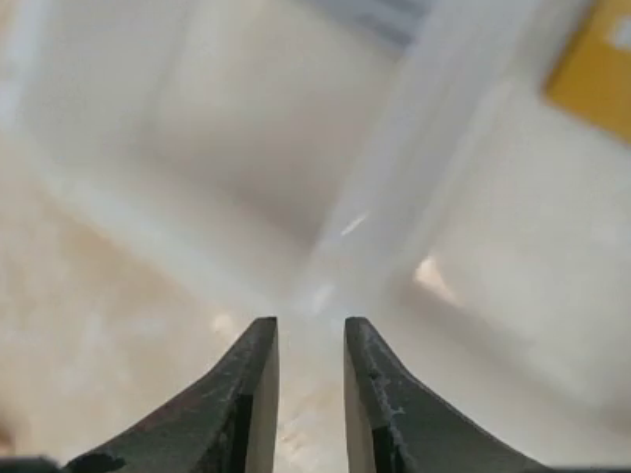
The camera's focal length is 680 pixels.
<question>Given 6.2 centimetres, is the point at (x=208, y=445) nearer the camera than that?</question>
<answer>no</answer>
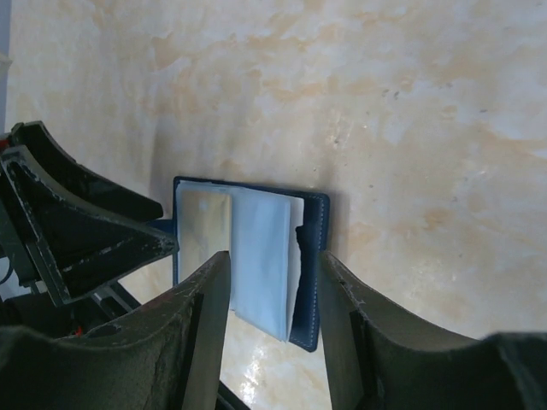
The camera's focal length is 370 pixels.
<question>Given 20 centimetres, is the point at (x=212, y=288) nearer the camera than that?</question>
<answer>yes</answer>
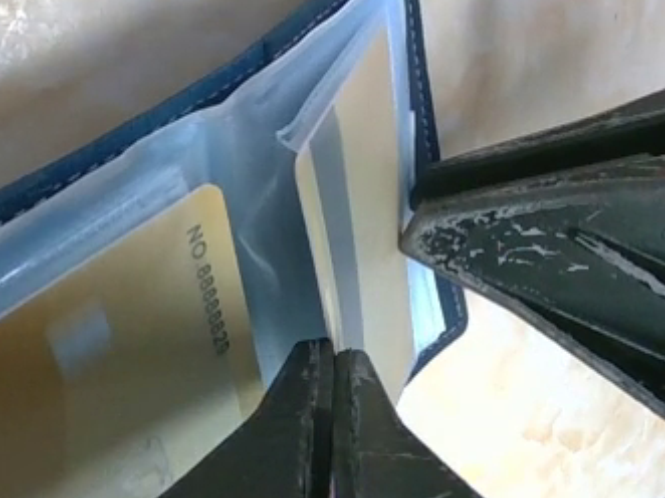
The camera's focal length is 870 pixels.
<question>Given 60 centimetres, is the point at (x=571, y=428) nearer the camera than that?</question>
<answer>yes</answer>
